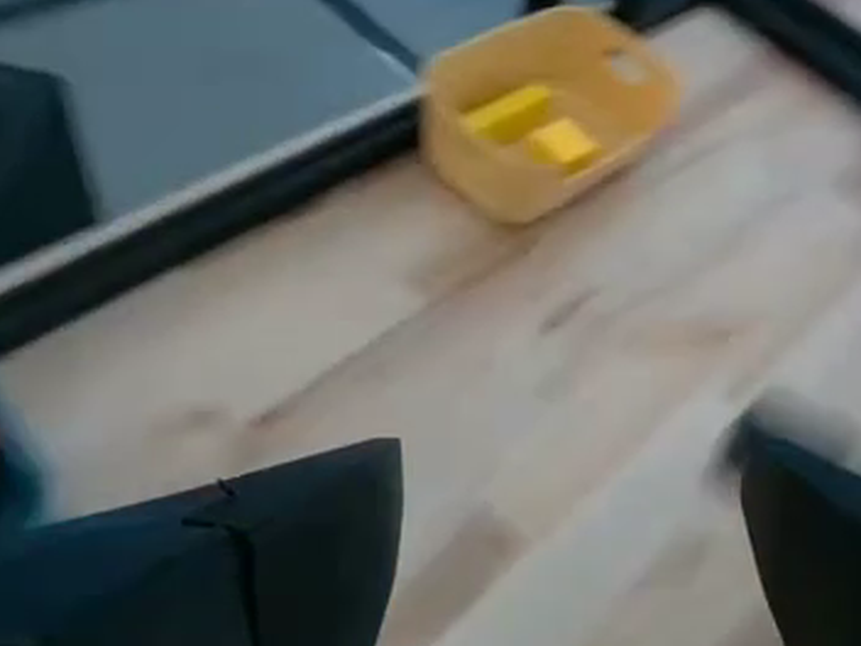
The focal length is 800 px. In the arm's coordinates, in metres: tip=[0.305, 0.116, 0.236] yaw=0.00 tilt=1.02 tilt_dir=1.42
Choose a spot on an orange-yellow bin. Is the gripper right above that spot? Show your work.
Orange-yellow bin: pixel (544, 116)
Where the gripper would land: below the image
Gap right in the image: about 0.065 m
Gap up in the image: about 0.369 m
Image right, in the arm's axes = (cos(yaw), sin(yaw)) = (cos(0.00), sin(0.00)) = (1.000, 0.000)
Image up, in the arm's axes = (-sin(yaw), cos(yaw)) = (0.000, 1.000)
Move = gap right * image right + gap up * image up = 0.065 * (1.000, 0.000) + 0.369 * (0.000, 1.000) = (0.065, 0.369) m
Goal = tip + move = (0.305, 0.116) + (0.065, 0.369) = (0.370, 0.485) m
Length of the move = sqrt(0.065^2 + 0.369^2) = 0.375 m
Lined up (within 0.02 m)? 0.375 >= 0.02, so no
